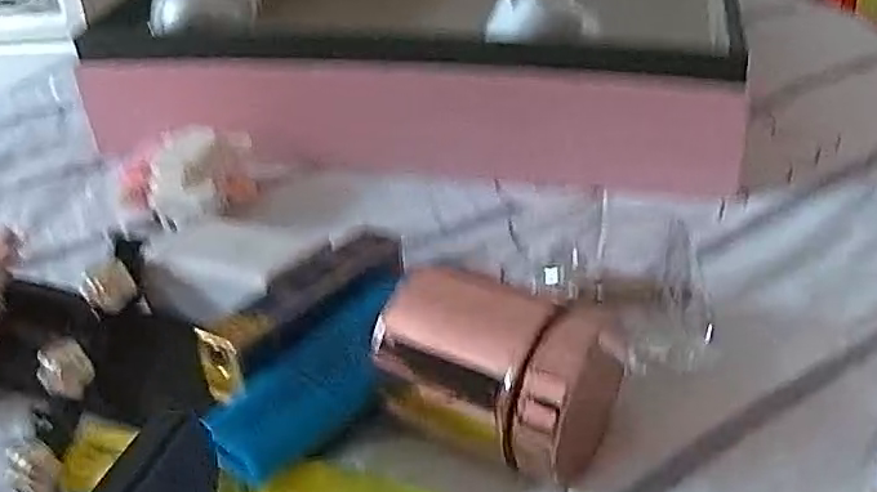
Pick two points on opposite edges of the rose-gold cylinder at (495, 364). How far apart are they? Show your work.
Physical size ≈ 4.0 cm
Endpoints: (468, 450), (519, 290)
Size in pixels = √((519 - 468)² + (450 - 290)²) = 168 px
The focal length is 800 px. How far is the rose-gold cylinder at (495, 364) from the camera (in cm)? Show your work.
Distance from the camera = focal length × physical size / size in pixels = 800 × 4.0 / 168 = 19.0 cm
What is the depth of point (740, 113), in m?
0.270
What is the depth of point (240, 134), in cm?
30.5
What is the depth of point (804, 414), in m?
0.202
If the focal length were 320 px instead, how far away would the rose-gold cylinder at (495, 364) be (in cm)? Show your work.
Distance from the camera = focal length × physical size / size in pixels = 320 × 4.0 / 168 = 7.6 cm
